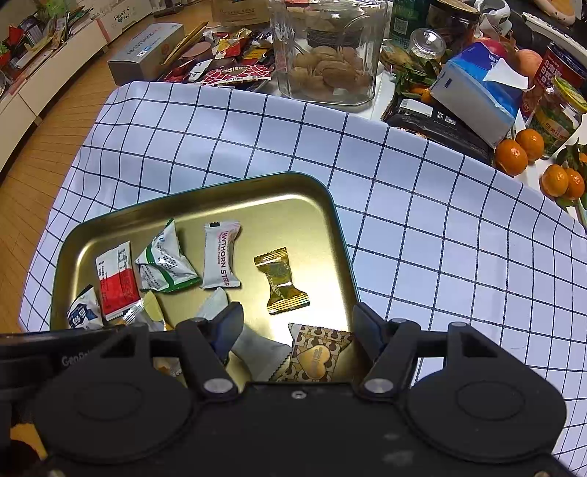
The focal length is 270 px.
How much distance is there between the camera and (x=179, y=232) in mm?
255

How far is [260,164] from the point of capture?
26.2 centimetres

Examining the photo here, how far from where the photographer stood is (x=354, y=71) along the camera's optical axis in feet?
0.849

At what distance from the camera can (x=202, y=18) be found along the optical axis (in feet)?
3.937

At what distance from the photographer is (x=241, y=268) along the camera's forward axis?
238 mm

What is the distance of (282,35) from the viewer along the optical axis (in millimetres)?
225

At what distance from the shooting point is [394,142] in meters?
0.237

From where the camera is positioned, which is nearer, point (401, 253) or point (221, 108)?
point (401, 253)

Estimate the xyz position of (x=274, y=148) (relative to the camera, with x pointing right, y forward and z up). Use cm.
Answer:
(-2.6, 26.1, 9.2)

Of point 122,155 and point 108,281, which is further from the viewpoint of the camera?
point 122,155

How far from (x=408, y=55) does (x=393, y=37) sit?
2.35 inches

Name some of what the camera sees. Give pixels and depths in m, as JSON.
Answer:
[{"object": "brown heart packet", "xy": [317, 357], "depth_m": 0.190}]

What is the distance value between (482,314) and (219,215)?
270mm

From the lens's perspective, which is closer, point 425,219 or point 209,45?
point 425,219

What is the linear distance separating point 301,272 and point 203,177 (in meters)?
0.139

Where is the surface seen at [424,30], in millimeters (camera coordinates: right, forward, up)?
(174, 269, 297)

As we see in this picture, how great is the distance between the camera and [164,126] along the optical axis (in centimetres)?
26.1

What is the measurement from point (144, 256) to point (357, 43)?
0.943 ft
